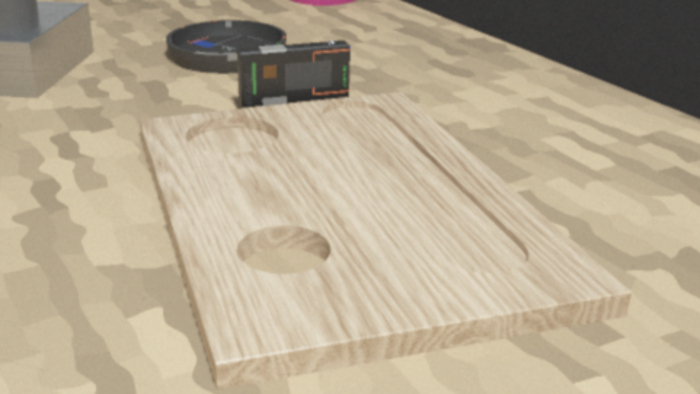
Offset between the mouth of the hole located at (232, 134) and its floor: 0.6 centimeters
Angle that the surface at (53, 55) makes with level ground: 90°
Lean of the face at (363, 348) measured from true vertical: 0°
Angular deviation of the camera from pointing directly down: 63°
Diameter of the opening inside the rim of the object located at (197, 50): 6.8 centimeters
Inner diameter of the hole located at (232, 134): 4.2 centimeters
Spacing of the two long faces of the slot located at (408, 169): 3.0 centimeters
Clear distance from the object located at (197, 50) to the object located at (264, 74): 5.9 centimeters
